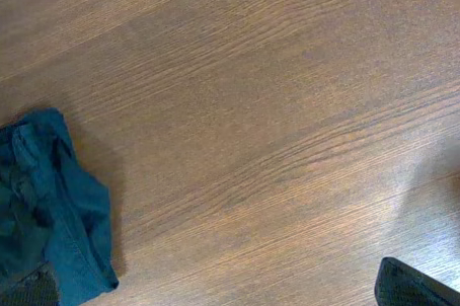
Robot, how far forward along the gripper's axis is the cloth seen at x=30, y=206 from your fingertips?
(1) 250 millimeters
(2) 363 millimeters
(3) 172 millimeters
1

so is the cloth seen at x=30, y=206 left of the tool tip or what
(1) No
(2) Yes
2

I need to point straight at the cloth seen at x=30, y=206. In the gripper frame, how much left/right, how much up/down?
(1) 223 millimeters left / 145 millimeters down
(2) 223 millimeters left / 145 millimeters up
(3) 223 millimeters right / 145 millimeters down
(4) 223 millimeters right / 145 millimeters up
1

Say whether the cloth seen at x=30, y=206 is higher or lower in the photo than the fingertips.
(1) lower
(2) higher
2

